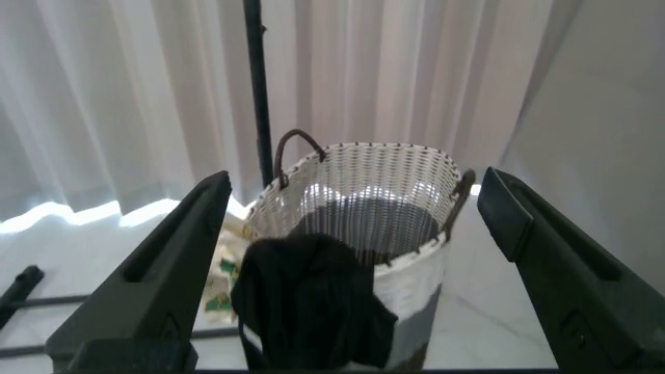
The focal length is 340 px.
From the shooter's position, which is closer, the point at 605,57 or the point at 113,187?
the point at 605,57

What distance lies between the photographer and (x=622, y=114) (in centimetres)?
94.6

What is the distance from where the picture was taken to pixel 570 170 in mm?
1080

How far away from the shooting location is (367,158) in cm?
77.1

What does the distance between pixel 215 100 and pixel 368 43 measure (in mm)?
530

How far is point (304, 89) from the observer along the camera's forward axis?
1113 mm

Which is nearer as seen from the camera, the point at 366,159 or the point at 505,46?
the point at 366,159

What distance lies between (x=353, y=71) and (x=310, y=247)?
84.0cm

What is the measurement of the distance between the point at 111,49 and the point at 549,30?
4.690ft

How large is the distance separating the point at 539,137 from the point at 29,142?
176.5 cm

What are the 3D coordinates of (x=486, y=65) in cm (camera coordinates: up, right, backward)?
(42.0, 55.0, -118.5)

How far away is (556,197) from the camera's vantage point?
43.91 inches

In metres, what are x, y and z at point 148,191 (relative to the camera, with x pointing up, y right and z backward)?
(-0.026, -0.670, -1.215)

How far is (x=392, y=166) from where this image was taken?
0.792 metres

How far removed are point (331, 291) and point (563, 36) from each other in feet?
4.174

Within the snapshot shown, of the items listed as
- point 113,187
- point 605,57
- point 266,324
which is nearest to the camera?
point 266,324

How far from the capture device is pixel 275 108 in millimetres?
1129

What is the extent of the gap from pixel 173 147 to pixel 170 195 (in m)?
0.202

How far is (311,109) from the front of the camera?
45.50 inches

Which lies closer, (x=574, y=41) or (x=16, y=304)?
(x=16, y=304)

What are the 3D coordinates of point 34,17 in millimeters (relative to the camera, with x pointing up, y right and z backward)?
(461, -820, -913)

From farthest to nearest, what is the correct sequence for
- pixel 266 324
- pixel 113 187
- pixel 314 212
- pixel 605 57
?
1. pixel 113 187
2. pixel 605 57
3. pixel 314 212
4. pixel 266 324

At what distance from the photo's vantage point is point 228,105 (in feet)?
3.592
